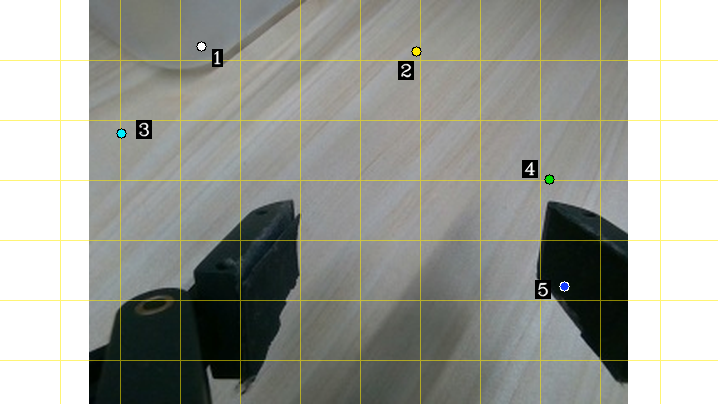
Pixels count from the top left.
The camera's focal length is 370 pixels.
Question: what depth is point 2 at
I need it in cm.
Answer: ~16.9 centimeters

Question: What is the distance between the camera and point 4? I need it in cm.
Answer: ~14.7 centimeters

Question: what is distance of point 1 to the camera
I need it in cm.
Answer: ~14.0 centimeters

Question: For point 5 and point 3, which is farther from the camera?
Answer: Point 3

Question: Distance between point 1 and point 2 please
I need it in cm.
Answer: ~9.2 centimeters

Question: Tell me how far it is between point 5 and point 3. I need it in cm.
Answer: ~15.6 centimeters

